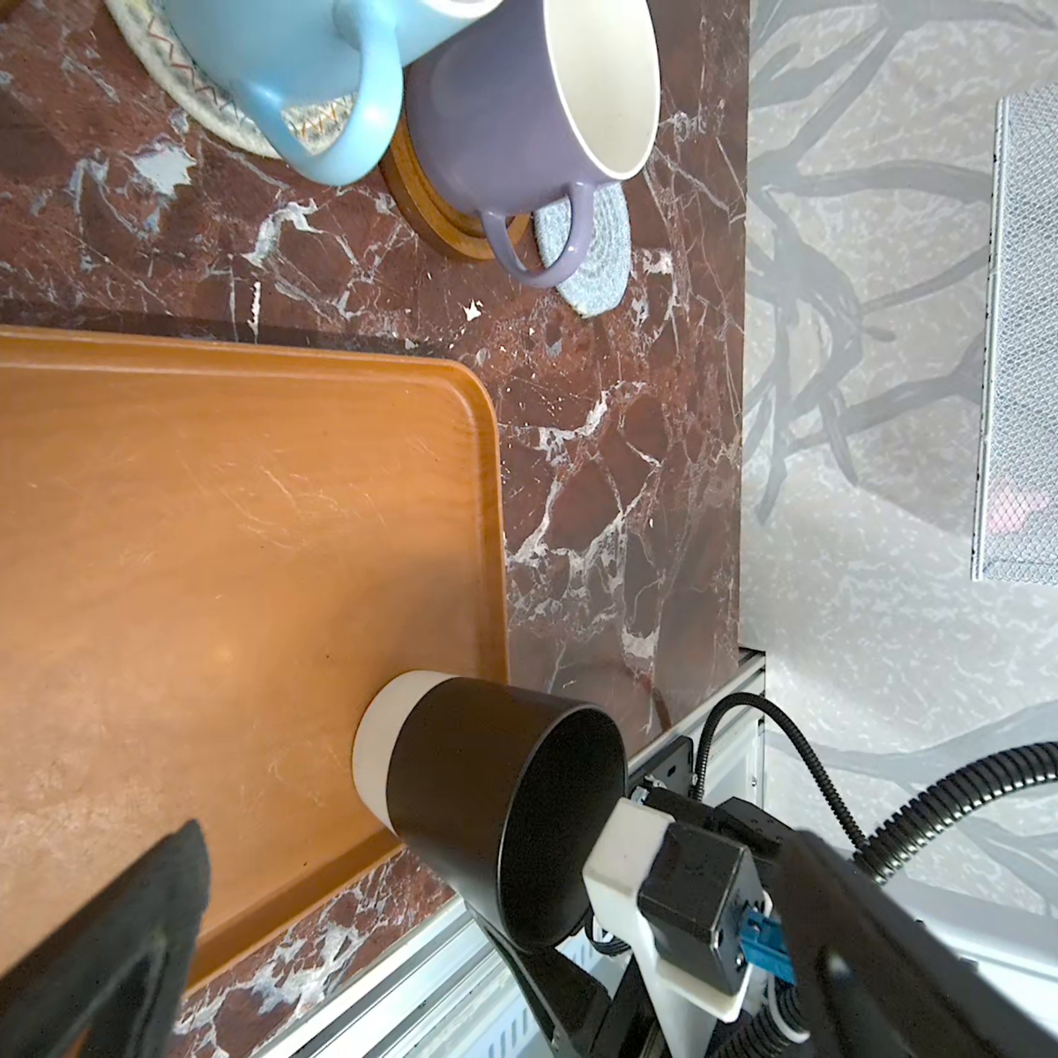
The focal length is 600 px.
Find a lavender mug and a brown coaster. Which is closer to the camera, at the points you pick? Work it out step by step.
Lavender mug: pixel (534, 97), depth ≈ 23.0 cm
Brown coaster: pixel (452, 229), depth ≈ 29.9 cm
Compare the depths: 23.0 < 29.9
Closer: lavender mug
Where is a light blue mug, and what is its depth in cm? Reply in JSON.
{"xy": [288, 53], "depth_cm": 18.3}
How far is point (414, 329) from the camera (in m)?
0.30
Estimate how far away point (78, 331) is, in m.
0.20
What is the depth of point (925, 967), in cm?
6.5
